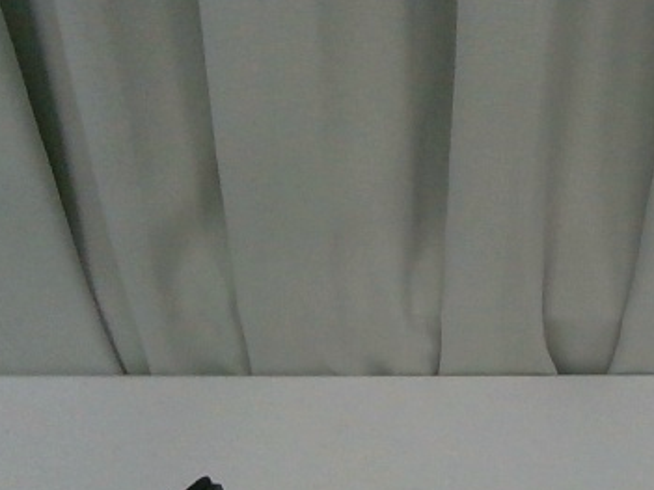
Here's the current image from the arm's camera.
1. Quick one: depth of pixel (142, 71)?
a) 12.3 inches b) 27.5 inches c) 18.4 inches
c) 18.4 inches
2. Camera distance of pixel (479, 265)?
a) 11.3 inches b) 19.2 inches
b) 19.2 inches
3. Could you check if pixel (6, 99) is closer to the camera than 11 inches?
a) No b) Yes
a) No
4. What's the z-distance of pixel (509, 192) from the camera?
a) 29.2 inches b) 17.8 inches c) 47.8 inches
b) 17.8 inches
